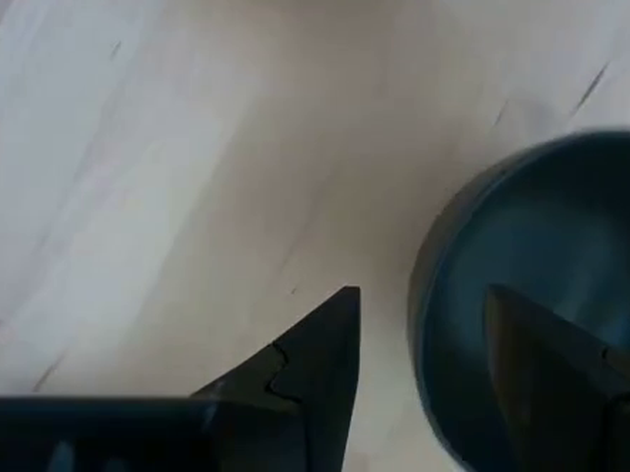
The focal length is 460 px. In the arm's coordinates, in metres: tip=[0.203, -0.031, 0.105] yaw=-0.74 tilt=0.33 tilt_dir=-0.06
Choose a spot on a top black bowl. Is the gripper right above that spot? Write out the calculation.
Top black bowl: pixel (596, 223)
Where the gripper would land: (334, 226)
Error right in the picture ≈ 0.129 m
Error up in the picture ≈ 0.000 m
Picture right, in the arm's axes = (cos(yaw), sin(yaw)) = (cos(-0.74), sin(-0.74)) = (0.738, -0.674)
Picture up, in the arm's axes = (-sin(yaw), cos(yaw)) = (0.674, 0.738)
Move = error right × picture right + error up × picture up = 0.129 × (0.738, -0.674) + 0.000 × (0.674, 0.738) = (0.095, -0.087) m
New position = tip + move = (0.203, -0.031) + (0.095, -0.087) = (0.298, -0.118) m
Distance to move = √(0.095² + (-0.087)²) = 0.129 m
Lined up (within 0.02 m)? 0.129 ≥ 0.02, so no
